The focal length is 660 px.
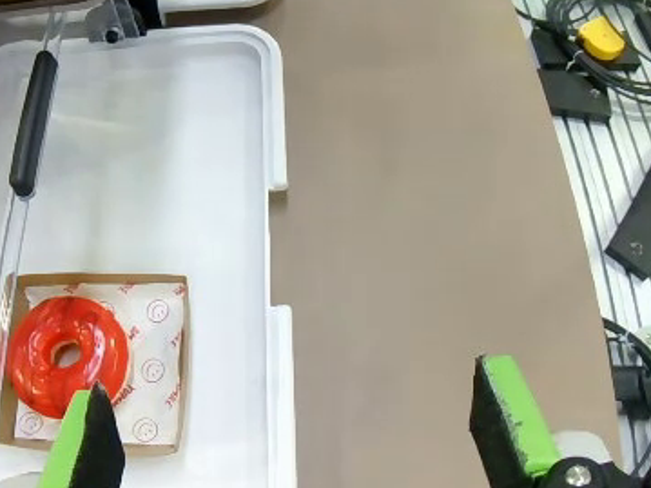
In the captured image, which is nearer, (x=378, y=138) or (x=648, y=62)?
(x=378, y=138)

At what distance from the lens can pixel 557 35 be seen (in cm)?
79.5

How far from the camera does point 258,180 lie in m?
0.534

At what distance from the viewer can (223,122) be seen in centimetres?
56.2

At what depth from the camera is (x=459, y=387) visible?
0.478m

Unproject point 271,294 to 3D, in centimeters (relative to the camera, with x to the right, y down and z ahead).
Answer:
(-4.1, 3.9, 50.1)

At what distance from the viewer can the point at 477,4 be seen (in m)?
0.647

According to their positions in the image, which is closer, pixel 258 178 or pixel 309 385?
pixel 309 385

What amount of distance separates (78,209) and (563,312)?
1.327 ft

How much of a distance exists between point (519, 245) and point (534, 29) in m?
0.414

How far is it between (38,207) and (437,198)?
336 millimetres

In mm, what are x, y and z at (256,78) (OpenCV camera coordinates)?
(-61, -149, 581)

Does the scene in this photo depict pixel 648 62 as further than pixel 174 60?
Yes

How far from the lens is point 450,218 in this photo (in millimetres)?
538

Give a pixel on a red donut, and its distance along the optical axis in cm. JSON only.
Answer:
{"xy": [66, 354], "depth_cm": 44.9}

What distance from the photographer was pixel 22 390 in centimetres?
42.3

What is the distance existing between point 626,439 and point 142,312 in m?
0.466

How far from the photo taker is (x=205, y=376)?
1.532 feet
